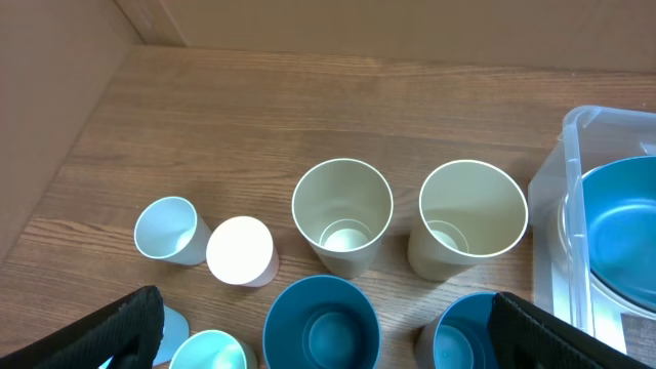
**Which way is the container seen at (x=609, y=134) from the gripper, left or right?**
right

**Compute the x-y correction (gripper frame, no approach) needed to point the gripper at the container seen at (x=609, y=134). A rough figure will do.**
31 cm to the right, then 4 cm down

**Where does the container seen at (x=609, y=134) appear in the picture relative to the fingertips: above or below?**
above

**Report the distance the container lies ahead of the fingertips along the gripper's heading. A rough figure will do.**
28 cm

